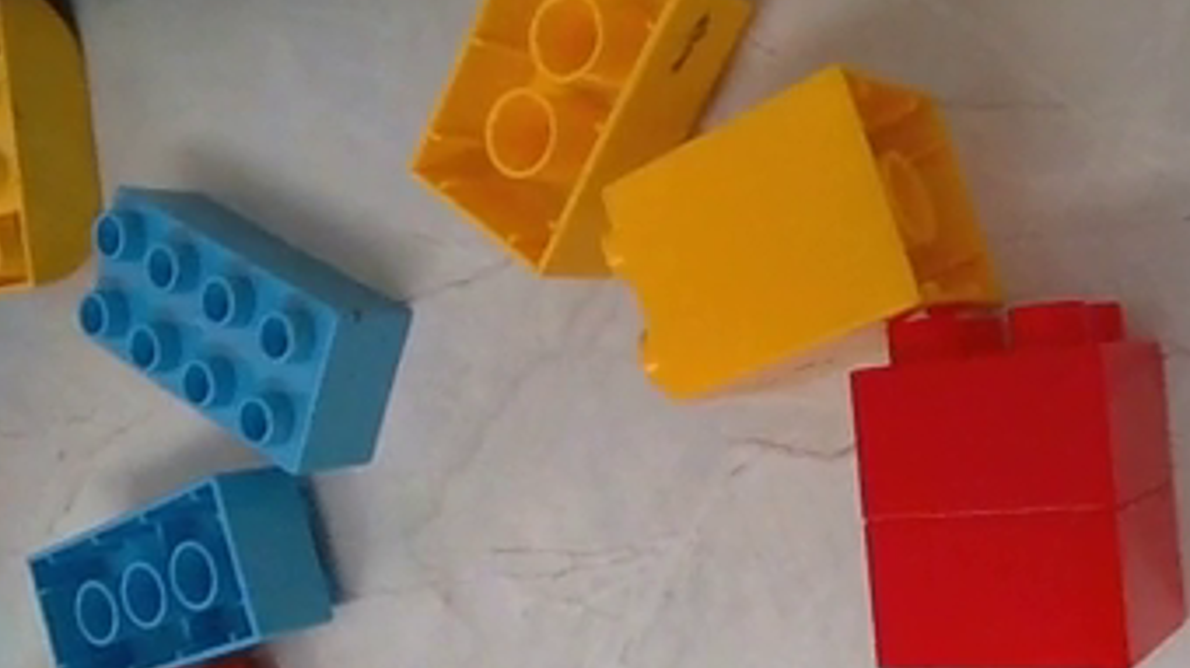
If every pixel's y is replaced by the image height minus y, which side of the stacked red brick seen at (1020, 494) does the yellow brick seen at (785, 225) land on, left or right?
left
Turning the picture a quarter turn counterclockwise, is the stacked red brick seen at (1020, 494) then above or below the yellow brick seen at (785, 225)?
above
